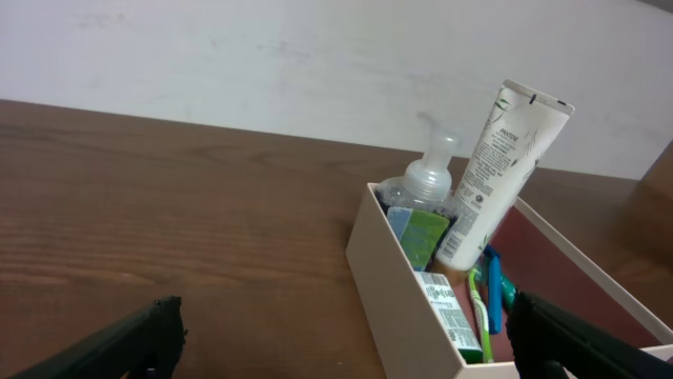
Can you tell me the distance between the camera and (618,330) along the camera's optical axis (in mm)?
279

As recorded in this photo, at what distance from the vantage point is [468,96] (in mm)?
649

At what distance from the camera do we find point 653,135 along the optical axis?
2.655 ft

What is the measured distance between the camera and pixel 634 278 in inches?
18.63

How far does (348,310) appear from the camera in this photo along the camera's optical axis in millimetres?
315

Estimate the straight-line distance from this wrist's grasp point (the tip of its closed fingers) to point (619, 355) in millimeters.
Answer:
62

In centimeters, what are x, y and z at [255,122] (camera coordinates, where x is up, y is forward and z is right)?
(11.7, 59.2, -14.4)

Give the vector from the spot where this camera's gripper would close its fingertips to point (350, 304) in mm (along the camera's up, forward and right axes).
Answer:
(-74, 227, 13)

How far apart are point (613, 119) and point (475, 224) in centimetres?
67.5

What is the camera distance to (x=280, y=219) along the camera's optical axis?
1.336 feet

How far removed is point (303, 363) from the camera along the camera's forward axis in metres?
0.26

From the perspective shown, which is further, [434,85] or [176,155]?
[434,85]

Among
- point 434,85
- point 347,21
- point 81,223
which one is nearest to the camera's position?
point 81,223

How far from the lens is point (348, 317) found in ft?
1.01

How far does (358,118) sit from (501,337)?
1.864 ft

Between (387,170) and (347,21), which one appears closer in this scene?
(347,21)

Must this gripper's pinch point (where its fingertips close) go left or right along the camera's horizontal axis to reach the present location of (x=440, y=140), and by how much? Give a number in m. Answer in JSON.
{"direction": "right", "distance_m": 0.085}

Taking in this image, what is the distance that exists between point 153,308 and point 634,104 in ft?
3.24

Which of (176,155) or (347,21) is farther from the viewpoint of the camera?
(347,21)

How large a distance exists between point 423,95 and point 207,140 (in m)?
0.39

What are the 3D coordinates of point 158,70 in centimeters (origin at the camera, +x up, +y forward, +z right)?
(18.2, 51.5, -27.3)

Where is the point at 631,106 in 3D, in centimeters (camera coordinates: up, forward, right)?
(18.4, 74.6, 64.7)

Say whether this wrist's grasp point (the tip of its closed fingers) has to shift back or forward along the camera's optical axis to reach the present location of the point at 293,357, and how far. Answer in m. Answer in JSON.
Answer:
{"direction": "forward", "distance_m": 0.169}

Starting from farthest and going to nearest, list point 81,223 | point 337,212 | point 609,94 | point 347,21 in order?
point 609,94 → point 347,21 → point 337,212 → point 81,223

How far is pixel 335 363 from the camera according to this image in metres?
0.27

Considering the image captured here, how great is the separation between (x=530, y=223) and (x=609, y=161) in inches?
25.88

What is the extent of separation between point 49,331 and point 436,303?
0.30m
